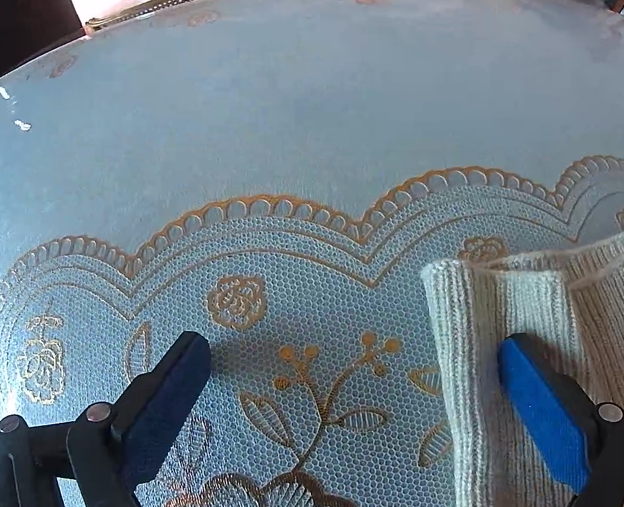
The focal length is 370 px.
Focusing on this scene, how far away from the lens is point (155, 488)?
100 mm

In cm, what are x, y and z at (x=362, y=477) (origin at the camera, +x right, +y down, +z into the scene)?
(1.4, 7.2, 9.9)

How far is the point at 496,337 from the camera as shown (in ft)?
0.351

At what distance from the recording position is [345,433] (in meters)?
0.106

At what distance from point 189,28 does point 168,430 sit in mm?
245

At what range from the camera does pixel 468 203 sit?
0.449ft

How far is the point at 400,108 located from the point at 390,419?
0.136m

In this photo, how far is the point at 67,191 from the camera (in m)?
0.158

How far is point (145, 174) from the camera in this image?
0.157 m

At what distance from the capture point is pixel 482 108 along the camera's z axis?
0.525 feet

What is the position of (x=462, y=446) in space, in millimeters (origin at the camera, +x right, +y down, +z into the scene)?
(45, 61, 95)

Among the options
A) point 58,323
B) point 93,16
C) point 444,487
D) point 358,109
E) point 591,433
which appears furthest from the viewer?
point 93,16

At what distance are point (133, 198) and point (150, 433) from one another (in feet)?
0.363

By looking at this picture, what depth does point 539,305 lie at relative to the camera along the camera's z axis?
10.6 cm

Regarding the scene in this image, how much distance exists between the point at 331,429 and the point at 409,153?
11.4 cm

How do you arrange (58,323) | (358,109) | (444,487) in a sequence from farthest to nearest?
(358,109), (58,323), (444,487)

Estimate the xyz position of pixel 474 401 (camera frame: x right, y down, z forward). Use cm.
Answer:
(4.9, 4.7, 9.9)

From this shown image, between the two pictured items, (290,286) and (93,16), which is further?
(93,16)

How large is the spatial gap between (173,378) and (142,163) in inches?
4.40

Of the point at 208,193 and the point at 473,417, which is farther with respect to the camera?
the point at 208,193

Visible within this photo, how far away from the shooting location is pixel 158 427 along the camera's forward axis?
0.079m

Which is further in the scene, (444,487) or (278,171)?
(278,171)

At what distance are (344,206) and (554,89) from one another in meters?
0.155
